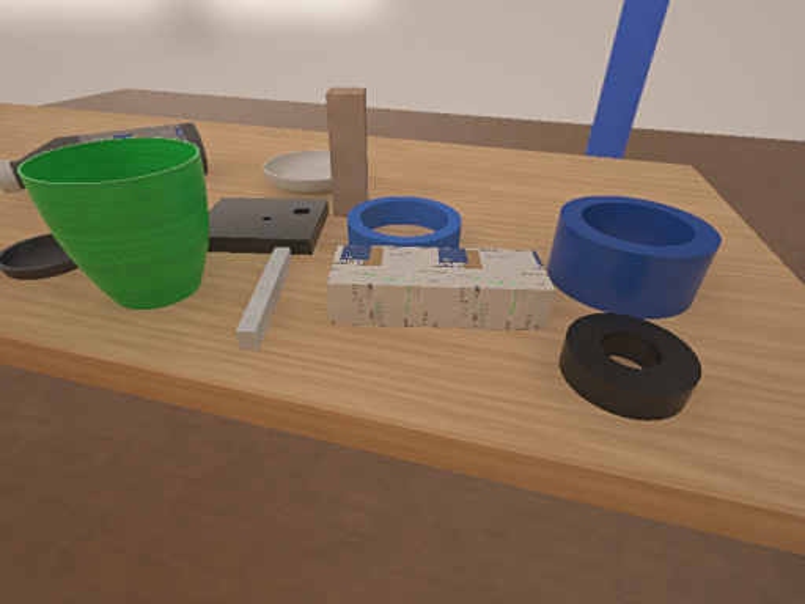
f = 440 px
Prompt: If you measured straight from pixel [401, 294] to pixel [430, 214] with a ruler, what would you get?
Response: ~0.16 m.

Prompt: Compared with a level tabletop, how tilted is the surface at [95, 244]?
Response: ~82°.

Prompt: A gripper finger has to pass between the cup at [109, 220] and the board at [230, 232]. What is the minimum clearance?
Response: ~0.02 m.

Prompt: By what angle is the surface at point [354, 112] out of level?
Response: ~90°.

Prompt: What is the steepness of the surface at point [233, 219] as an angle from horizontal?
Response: ~0°.

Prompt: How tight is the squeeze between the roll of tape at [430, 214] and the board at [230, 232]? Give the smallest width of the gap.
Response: ~0.03 m.

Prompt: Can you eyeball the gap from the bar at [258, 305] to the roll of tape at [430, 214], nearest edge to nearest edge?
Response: ~0.05 m.

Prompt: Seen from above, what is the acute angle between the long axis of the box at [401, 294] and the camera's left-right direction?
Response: ~1°.

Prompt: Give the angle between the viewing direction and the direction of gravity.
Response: ~56°.

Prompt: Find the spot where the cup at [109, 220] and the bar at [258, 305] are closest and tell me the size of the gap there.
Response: ~0.04 m.

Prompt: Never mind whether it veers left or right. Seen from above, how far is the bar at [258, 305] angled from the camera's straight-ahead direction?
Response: ~2°.

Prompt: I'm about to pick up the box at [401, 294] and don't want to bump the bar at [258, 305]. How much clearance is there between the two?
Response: ~0.04 m.

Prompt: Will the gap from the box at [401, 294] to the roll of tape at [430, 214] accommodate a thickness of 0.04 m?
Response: No.

